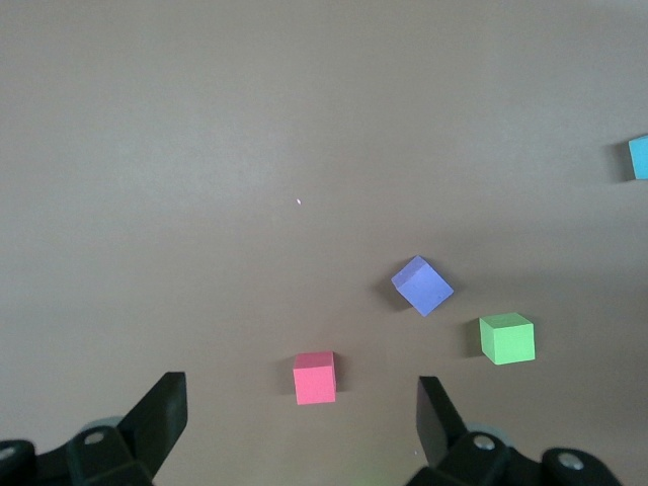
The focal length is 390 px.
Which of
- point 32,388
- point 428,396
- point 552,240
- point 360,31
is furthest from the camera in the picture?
point 32,388

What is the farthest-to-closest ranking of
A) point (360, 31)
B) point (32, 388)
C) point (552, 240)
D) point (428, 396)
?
point (32, 388) > point (552, 240) > point (360, 31) > point (428, 396)

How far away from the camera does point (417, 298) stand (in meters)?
0.579

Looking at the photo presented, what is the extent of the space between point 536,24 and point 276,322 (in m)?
0.612

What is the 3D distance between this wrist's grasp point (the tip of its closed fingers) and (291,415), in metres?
0.561

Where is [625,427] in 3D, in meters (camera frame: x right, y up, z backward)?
(0.512, -0.310, -0.669)

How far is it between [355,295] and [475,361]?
0.764 feet

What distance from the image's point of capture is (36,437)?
2.251 feet

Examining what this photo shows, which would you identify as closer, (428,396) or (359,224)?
(428,396)

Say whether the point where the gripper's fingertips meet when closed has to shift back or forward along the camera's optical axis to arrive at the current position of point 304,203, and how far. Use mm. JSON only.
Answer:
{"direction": "forward", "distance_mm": 462}

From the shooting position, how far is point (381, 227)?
630 millimetres

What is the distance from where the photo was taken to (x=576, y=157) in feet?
2.008

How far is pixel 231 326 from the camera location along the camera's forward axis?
0.654 metres

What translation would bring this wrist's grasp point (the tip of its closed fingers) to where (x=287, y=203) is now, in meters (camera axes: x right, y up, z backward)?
(-0.054, 0.133, -0.462)

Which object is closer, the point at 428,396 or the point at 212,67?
the point at 428,396

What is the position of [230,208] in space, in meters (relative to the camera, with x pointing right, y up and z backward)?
(-0.155, 0.063, -0.628)

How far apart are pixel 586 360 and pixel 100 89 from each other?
90.4cm

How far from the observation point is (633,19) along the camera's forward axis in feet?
1.917

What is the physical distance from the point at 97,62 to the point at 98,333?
1.434ft

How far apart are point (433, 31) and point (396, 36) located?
0.057 metres

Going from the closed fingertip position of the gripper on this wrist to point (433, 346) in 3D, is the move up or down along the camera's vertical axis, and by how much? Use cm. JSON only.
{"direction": "down", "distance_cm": 10.4}

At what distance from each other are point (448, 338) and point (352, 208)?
10.62 inches

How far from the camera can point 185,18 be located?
0.590m

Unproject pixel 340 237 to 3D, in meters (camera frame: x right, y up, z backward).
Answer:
(0.022, 0.016, -0.633)

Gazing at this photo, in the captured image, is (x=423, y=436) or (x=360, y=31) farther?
(x=360, y=31)

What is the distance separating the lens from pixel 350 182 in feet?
2.037

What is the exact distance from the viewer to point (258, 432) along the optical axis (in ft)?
2.230
